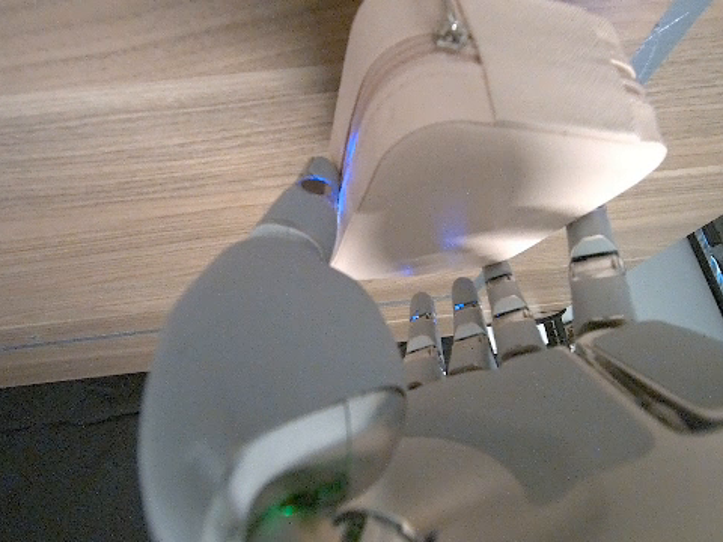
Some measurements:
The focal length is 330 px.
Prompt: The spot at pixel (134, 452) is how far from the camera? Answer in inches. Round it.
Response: Approximately 31 inches.

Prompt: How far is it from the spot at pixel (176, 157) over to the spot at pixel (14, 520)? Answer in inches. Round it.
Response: They're about 42 inches apart.

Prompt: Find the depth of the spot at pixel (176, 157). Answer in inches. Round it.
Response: Close to 8 inches.

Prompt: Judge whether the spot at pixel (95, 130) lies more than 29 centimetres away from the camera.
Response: no

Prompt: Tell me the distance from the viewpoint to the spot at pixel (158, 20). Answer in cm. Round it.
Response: It's roughly 14 centimetres from the lens.

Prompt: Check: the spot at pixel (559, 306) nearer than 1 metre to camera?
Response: yes

